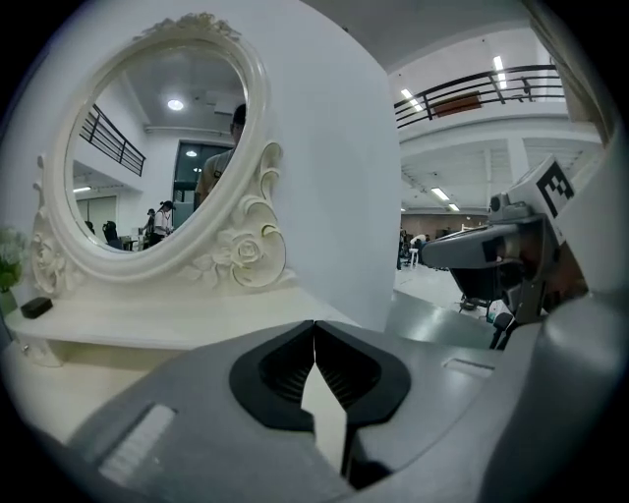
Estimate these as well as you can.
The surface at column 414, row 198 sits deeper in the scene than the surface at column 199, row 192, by 351 cm.
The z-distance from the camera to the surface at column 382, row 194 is 56 cm.
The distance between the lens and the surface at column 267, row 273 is 31 cm.
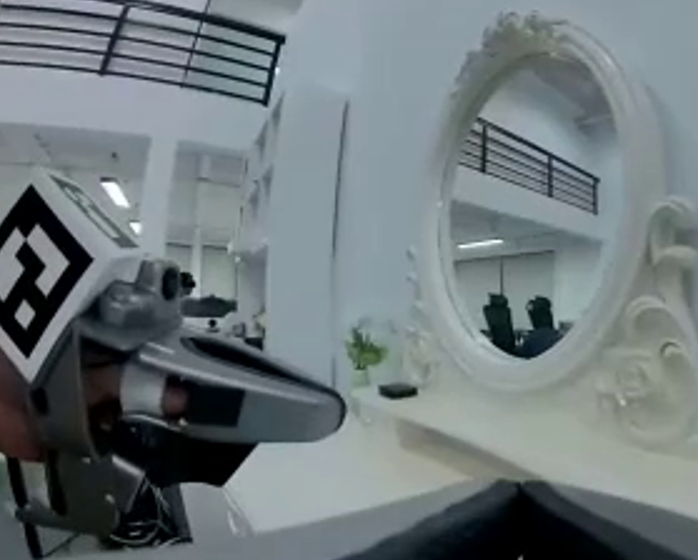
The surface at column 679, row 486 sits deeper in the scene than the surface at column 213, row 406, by 8 cm.
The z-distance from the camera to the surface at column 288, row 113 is 152 cm.
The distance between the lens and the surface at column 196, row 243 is 459 cm.
